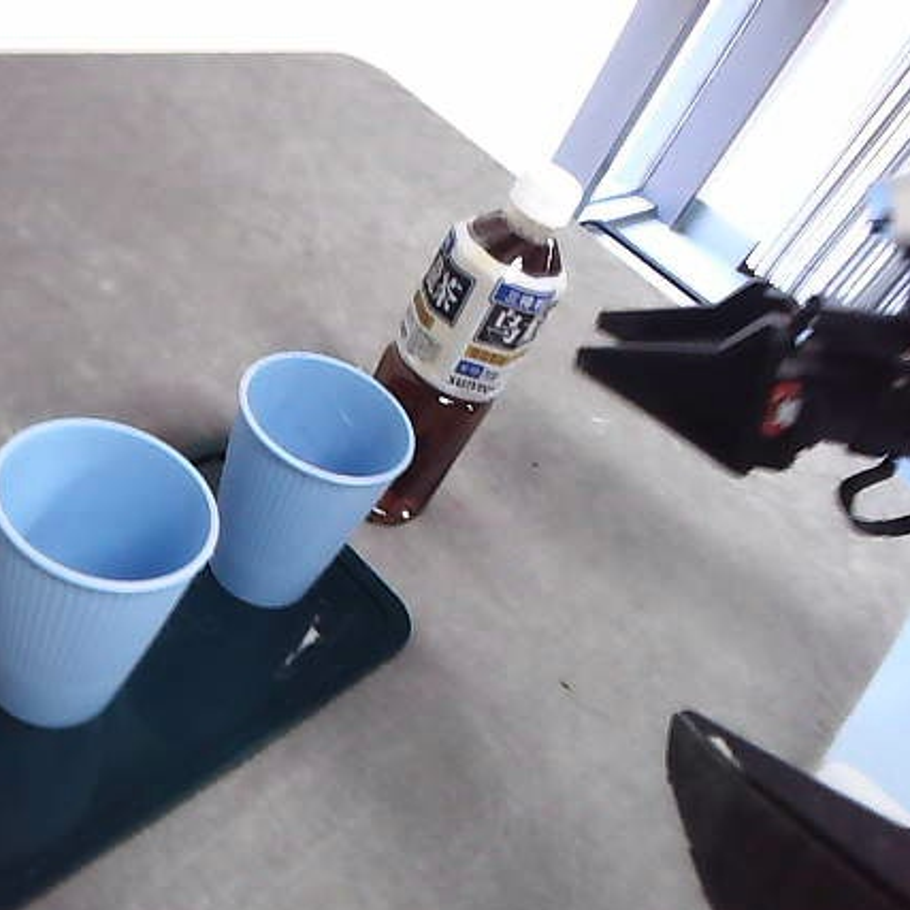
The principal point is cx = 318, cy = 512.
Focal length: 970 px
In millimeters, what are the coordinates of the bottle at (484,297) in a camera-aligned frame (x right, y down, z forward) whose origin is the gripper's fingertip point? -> 78, -133, 338
